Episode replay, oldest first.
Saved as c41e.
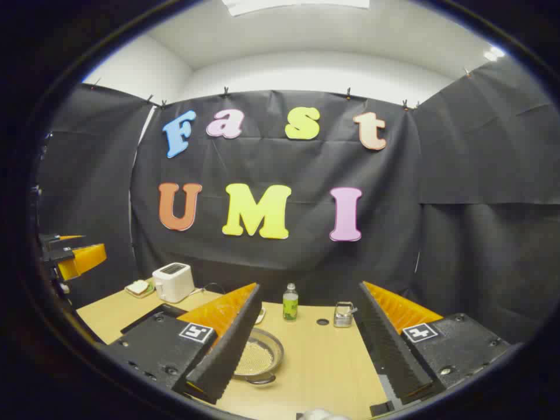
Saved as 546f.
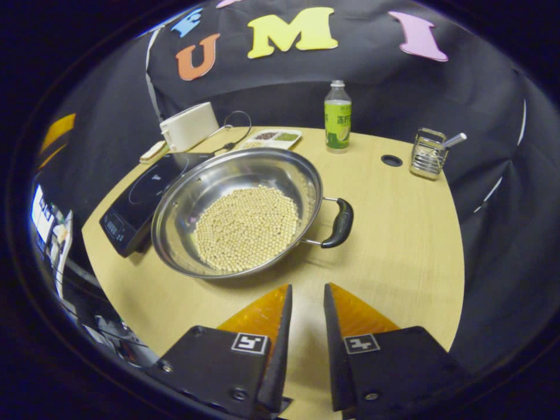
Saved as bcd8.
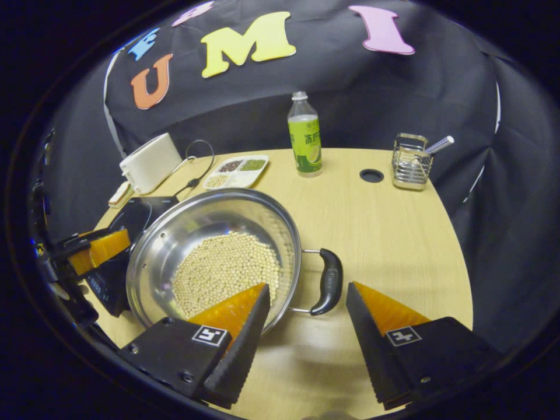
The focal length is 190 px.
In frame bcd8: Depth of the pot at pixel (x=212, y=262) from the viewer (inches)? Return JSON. {"value_in": 11.3}
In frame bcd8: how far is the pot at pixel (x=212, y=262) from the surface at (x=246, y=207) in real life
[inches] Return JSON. {"value_in": 4.7}
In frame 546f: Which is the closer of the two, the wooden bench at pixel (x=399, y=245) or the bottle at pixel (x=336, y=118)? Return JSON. {"value": "wooden bench"}
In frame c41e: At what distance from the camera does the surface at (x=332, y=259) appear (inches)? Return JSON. {"value_in": 36.1}
